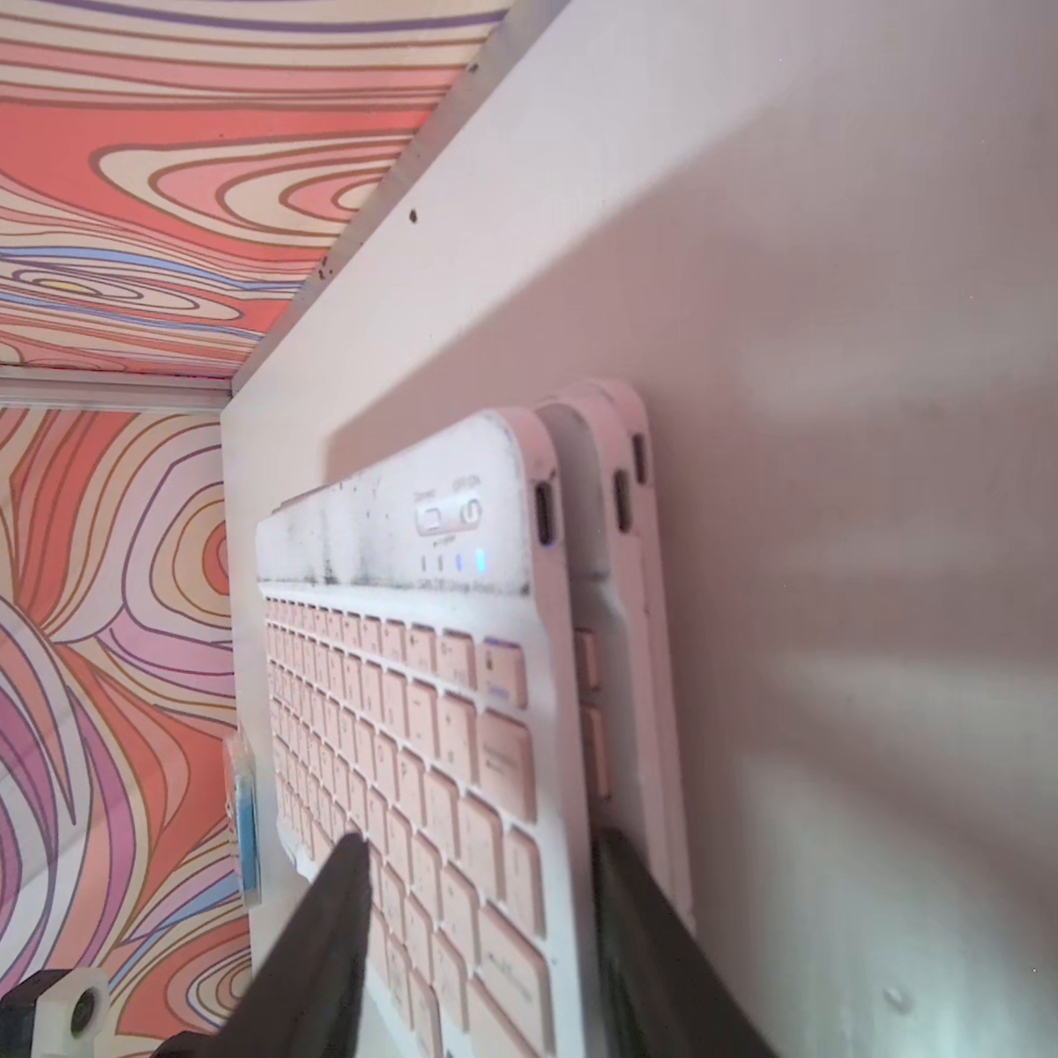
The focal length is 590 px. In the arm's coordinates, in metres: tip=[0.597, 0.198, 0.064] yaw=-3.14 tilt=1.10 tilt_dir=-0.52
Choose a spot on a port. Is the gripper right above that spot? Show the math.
Port: at (544, 487)
Spot straight below the gripper: (541, 846)
Offset right in the image ~ -0.001 m
Offset up in the image ~ 0.057 m
Image right, in the arm's axes = (cos(yaw), sin(yaw)) = (cos(-3.14), sin(-3.14)) = (-1.000, -0.002)
Image up, in the arm's axes = (-sin(yaw), cos(yaw)) = (0.002, -1.000)
Move = offset right * image right + offset up * image up = -0.001 * (-1.000, -0.002) + 0.057 * (0.002, -1.000) = (0.001, -0.057) m
Goal = tip + move = (0.597, 0.198) + (0.001, -0.057) = (0.598, 0.141) m
Distance to move = sqrt(0.001**2 + (-0.057)**2) = 0.057 m
Lined up (within 0.02 m)? 0.057 >= 0.02, so no
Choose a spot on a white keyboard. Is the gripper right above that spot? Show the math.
White keyboard: at (427, 747)
Spot straight below the gripper: (541, 846)
Offset right in the image ~ -0.045 m
Offset up in the image ~ 0.002 m
Image right, in the arm's axes = (cos(yaw), sin(yaw)) = (cos(-3.14), sin(-3.14)) = (-1.000, -0.002)
Image up, in the arm's axes = (-sin(yaw), cos(yaw)) = (0.002, -1.000)
Move = offset right * image right + offset up * image up = -0.045 * (-1.000, -0.002) + 0.002 * (0.002, -1.000) = (0.045, -0.002) m
Goal = tip + move = (0.597, 0.198) + (0.045, -0.002) = (0.642, 0.196) m
Distance to move = sqrt(0.045**2 + (-0.002)**2) = 0.045 m
Lined up (within 0.02 m)? 0.045 >= 0.02, so no
